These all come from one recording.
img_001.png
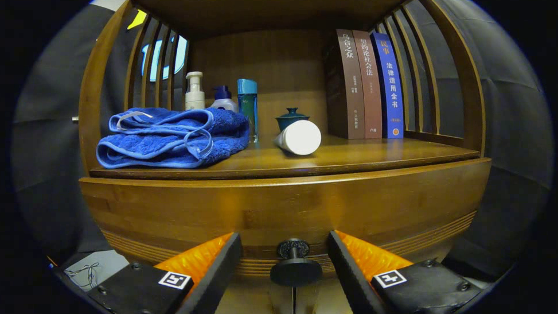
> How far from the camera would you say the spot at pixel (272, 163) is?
16.7 cm
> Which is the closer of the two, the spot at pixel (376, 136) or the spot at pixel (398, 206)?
the spot at pixel (398, 206)
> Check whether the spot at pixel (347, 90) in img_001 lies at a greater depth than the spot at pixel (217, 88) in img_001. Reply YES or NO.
NO
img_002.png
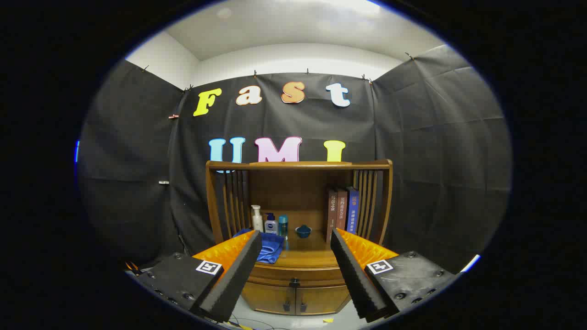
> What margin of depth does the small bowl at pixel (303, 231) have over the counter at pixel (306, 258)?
15.7 cm
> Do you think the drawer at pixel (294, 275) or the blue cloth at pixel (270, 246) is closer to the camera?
the drawer
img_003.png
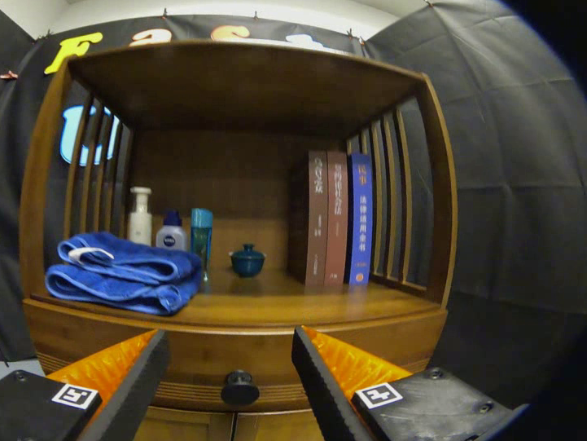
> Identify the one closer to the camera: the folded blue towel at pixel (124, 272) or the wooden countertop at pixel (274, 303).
the folded blue towel
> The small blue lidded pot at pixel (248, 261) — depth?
47.0 cm
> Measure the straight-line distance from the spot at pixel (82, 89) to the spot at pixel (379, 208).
119.1 cm
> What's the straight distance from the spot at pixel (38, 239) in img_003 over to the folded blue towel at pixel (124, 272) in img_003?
12.8 cm
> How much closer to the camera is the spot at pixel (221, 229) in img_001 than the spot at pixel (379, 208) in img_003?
37.3 cm
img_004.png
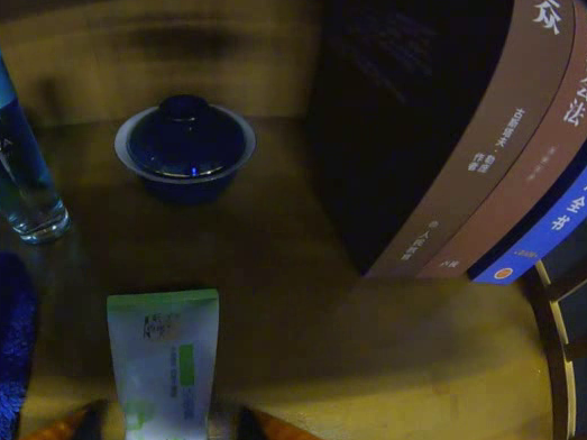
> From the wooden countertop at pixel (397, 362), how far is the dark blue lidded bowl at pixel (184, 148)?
16.6 cm
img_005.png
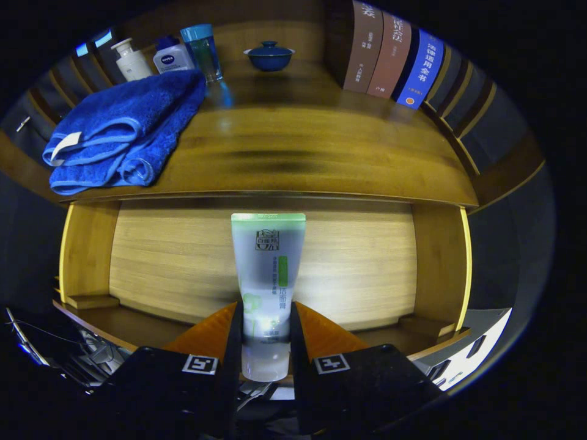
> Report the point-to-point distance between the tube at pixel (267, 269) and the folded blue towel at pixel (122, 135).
17.2 cm
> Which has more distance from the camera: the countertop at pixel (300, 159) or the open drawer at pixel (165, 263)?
the open drawer
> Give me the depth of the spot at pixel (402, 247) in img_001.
13.3 cm
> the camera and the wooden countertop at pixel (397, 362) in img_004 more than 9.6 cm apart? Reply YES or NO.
YES
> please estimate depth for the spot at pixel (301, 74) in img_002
105.2 cm
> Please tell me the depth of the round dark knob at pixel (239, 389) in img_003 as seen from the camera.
20.0 cm
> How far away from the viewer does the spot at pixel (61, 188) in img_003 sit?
67.5 cm
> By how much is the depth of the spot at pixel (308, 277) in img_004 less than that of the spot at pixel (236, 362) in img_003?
3.4 cm
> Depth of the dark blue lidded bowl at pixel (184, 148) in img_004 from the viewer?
17.5 cm
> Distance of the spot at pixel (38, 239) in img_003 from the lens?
20.6 cm
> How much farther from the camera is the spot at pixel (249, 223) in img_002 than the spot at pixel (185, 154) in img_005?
51.9 cm
